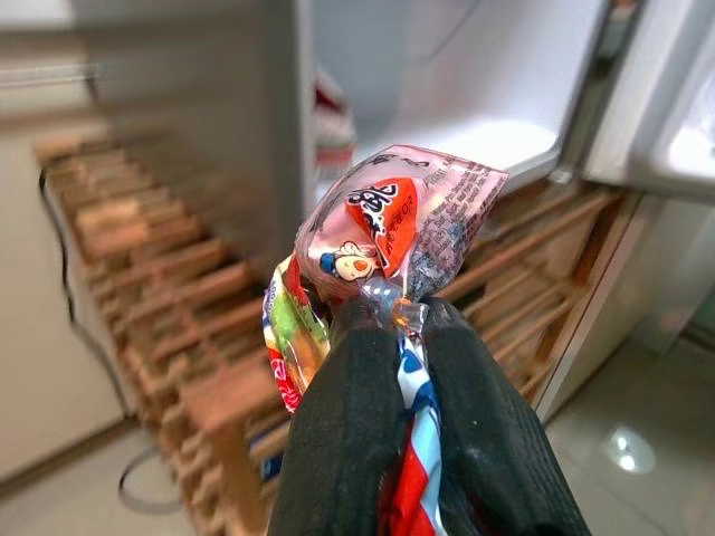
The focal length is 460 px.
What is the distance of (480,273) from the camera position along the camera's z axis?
0.43 metres

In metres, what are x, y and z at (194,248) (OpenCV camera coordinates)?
(-0.140, -0.021, 0.387)

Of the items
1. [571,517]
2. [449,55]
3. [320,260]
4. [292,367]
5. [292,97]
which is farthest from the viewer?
[449,55]

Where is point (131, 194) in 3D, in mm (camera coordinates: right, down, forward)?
(-230, -79, 457)

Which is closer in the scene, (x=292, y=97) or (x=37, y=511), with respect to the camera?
(x=292, y=97)

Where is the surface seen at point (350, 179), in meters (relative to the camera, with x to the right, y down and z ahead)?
(-0.002, -0.022, 0.107)

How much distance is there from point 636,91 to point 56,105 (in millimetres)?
629

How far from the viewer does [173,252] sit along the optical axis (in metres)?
0.40

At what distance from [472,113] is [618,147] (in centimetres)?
17.3

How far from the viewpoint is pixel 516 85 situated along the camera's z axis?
0.52 metres

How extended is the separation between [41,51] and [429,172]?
576 mm

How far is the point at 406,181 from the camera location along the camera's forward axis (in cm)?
10.0

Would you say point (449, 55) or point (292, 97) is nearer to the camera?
point (292, 97)

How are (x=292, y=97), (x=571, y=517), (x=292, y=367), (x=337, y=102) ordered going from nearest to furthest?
(x=571, y=517), (x=292, y=367), (x=292, y=97), (x=337, y=102)

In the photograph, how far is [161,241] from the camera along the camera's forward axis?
0.40 meters

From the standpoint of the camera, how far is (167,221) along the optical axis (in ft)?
1.38

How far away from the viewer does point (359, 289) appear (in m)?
0.09

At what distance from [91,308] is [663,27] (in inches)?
31.06

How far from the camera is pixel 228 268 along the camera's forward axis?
14.39 inches

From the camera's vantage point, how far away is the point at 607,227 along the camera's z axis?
2.073ft

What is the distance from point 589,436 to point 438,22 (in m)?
0.87

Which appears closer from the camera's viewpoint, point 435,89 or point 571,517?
point 571,517

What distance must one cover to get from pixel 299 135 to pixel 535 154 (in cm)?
34.5
